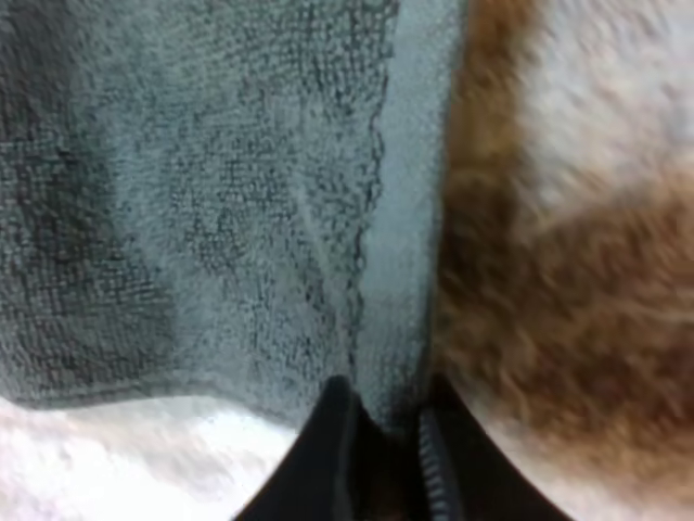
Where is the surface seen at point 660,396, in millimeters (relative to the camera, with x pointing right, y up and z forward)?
(55, -23, 120)

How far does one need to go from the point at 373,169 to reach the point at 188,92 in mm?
45

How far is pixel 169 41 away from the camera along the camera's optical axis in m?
0.13

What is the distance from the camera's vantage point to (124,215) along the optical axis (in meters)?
0.15

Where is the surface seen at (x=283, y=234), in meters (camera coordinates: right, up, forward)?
(-0.014, 0.007, 0.130)

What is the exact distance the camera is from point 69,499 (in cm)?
24.2

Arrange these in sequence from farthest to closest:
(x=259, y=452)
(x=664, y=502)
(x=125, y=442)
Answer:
1. (x=125, y=442)
2. (x=259, y=452)
3. (x=664, y=502)

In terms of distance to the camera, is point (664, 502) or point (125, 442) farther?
point (125, 442)

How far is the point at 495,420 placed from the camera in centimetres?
12.5

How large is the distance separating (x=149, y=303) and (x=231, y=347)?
0.03 m

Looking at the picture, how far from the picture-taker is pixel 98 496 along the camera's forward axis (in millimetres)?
231

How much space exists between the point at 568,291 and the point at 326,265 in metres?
0.04

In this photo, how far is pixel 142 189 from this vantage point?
0.15 m

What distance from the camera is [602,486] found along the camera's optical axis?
0.13m

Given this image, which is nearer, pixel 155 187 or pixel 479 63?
pixel 479 63

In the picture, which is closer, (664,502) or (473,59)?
(473,59)

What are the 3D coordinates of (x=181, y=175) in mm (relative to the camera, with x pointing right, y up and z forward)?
(-37, 20, 140)

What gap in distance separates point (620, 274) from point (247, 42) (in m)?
0.08

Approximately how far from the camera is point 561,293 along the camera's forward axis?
0.12 m

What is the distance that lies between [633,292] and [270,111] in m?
0.07

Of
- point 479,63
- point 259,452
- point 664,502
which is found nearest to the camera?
point 479,63

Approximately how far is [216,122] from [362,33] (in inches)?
1.48

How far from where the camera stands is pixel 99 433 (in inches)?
8.57
